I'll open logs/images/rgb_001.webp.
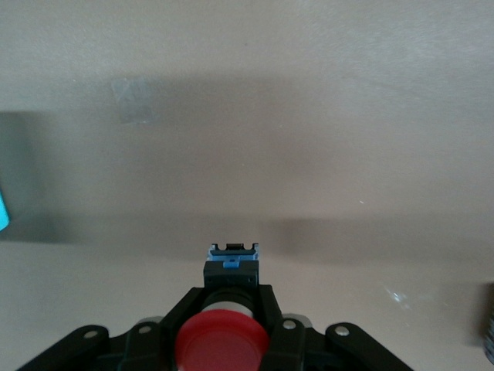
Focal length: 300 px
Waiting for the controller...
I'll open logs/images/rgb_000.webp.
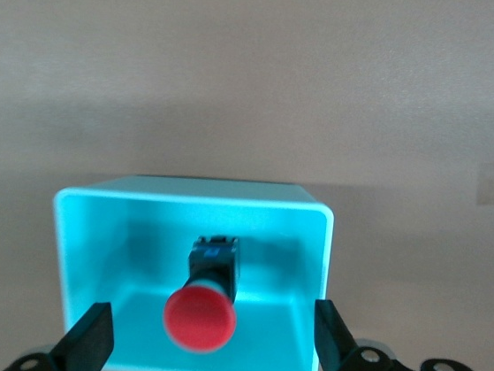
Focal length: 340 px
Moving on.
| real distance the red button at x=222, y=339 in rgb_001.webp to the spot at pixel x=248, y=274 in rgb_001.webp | 4 centimeters |
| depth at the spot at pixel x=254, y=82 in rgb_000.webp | 22 centimeters |
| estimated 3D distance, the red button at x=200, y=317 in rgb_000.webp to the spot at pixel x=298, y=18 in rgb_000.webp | 19 centimeters |
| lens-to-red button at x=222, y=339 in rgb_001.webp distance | 11 centimeters |
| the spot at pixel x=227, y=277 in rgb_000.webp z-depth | 20 centimeters |
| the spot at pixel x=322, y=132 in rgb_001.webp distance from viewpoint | 20 centimeters |
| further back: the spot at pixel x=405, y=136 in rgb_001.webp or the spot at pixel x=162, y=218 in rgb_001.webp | the spot at pixel x=162, y=218 in rgb_001.webp |
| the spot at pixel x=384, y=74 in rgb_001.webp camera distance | 18 centimeters |
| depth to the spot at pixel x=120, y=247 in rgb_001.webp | 25 centimeters |
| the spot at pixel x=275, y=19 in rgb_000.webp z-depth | 21 centimeters |
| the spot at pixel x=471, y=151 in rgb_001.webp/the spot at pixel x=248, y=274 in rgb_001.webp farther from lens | the spot at pixel x=471, y=151 in rgb_001.webp |
